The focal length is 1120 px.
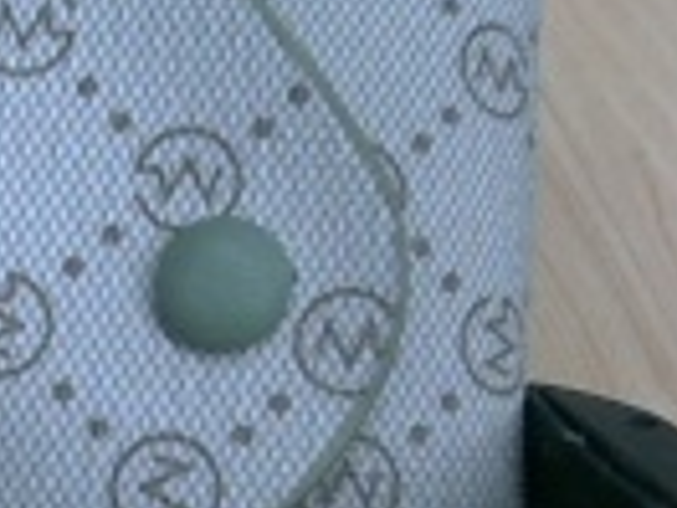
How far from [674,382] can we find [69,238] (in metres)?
0.23

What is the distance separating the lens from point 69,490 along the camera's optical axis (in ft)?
0.25

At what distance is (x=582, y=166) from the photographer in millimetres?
286

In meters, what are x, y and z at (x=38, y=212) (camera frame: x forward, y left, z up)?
(0.078, 0.021, 0.003)

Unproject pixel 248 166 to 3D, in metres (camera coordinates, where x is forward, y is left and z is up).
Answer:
(0.083, 0.007, 0.006)

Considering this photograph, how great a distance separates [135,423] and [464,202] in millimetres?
30

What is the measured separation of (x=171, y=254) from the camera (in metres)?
0.08

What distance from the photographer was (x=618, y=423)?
9.1 centimetres

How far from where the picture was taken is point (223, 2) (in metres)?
0.08

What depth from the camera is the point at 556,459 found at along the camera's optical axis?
0.291 ft

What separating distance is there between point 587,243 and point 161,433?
0.22 meters

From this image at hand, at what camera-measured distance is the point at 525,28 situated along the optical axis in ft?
0.30

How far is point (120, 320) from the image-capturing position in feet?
0.26

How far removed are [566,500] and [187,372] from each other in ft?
0.10

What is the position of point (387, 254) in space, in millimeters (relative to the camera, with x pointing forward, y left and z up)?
(85, -3, 0)

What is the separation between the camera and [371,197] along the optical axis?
8.5 centimetres

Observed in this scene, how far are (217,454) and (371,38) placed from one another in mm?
32

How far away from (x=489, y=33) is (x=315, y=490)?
0.120ft
